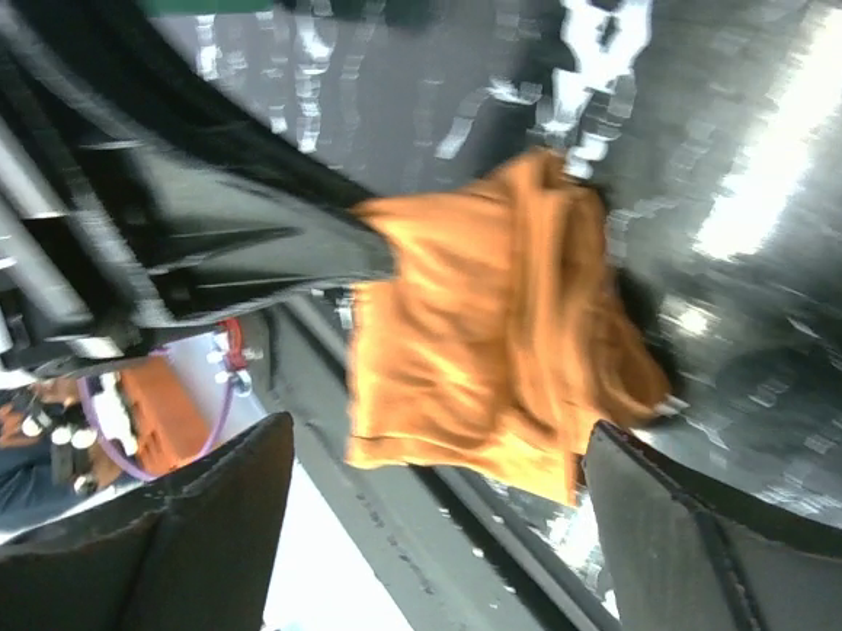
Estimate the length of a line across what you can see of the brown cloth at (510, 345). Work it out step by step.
Actual size ≈ 10.6 cm
Edges: (503, 481), (520, 157)
Apparent size = √((520 - 503)² + (481 - 157)²) = 324 px
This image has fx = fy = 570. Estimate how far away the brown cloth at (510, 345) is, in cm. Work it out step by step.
Distance = focal length × actual size / apparent size = 570 × 10.6 / 324 = 18.6 cm
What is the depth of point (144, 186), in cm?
16.0
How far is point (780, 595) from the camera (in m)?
0.063
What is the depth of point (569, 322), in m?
0.160
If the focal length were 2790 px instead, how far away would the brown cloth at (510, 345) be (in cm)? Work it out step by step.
Distance = focal length × actual size / apparent size = 2790 × 10.6 / 324 = 91.3 cm
